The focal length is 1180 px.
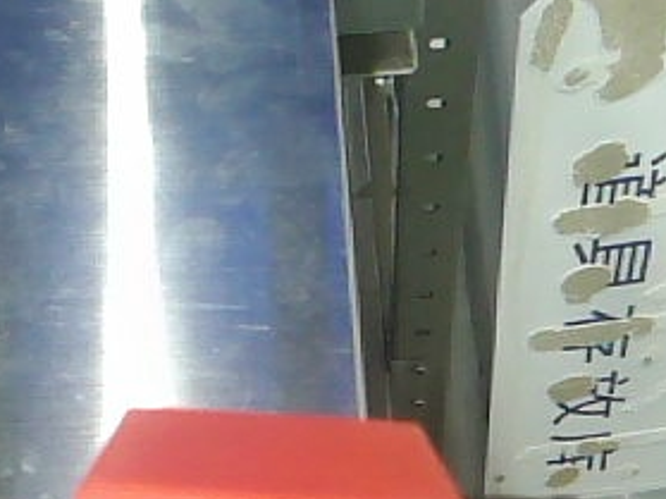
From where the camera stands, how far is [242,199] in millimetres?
401

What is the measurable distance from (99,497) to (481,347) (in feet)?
3.264

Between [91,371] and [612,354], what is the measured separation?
0.762 meters

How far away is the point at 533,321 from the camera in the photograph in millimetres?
1000

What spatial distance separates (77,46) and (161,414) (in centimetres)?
36.6

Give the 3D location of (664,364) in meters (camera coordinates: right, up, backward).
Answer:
(0.293, -0.102, -1.067)

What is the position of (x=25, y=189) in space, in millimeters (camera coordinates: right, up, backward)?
(-108, 21, -408)

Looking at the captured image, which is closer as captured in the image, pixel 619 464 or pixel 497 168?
pixel 497 168

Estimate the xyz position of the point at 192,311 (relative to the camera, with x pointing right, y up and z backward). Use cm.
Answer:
(-4.5, -2.0, -37.1)

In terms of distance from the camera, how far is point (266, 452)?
10.5cm

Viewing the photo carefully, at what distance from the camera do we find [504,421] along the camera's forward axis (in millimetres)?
1097

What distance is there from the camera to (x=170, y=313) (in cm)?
37.0

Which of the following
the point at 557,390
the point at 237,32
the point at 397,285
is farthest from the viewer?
the point at 557,390

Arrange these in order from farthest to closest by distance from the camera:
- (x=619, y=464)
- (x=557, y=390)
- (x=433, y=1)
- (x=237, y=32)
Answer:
(x=619, y=464) > (x=557, y=390) > (x=433, y=1) > (x=237, y=32)

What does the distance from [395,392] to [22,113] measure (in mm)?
615

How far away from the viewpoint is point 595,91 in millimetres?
835

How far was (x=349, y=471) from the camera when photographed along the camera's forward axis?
10.1cm

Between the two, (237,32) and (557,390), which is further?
(557,390)

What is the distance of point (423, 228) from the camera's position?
850 mm

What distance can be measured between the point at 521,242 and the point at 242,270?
1.889 ft

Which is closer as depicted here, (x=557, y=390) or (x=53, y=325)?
(x=53, y=325)

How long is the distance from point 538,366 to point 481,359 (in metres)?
0.059

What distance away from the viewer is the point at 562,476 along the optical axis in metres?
1.175
